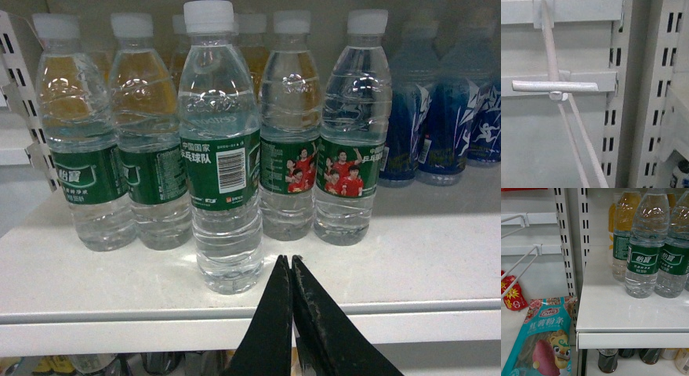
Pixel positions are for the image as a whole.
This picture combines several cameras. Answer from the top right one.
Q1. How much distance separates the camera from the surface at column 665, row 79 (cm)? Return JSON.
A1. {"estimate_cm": 58.1}

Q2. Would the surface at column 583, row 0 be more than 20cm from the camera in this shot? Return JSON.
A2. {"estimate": true}

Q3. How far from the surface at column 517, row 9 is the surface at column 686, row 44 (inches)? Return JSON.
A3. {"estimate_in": 9.7}

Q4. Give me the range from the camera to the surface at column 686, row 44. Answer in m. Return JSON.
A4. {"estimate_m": 0.561}

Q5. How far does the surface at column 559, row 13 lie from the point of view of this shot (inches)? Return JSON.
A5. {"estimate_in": 18.7}

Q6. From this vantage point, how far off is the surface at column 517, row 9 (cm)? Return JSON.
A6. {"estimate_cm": 46.0}

